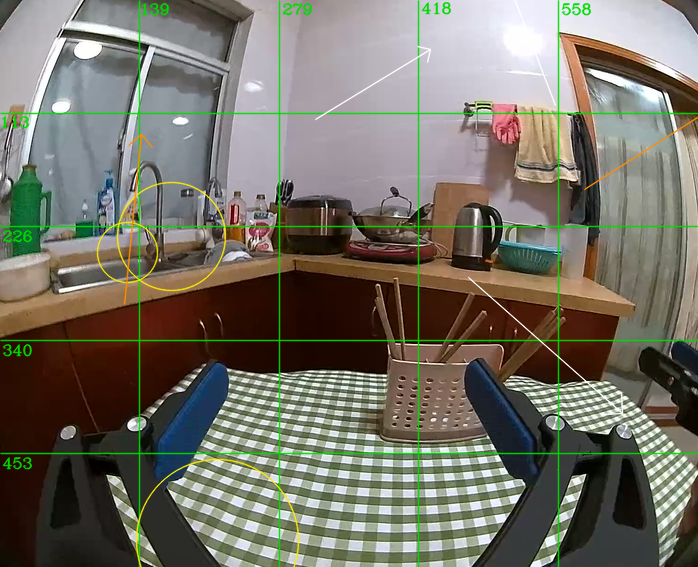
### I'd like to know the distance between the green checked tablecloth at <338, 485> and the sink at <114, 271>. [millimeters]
910

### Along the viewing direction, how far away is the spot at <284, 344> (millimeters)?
1013

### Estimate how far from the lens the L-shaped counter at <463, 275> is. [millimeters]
793

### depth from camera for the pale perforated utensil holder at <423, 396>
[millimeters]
372

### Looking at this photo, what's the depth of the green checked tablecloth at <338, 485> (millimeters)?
301

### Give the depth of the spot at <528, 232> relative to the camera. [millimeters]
937

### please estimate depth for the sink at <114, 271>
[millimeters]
710

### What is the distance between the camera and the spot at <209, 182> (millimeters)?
1112

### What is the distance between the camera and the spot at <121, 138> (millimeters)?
852

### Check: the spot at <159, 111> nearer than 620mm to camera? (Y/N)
N

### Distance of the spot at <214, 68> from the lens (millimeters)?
1154

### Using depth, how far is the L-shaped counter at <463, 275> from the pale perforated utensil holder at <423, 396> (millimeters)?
512

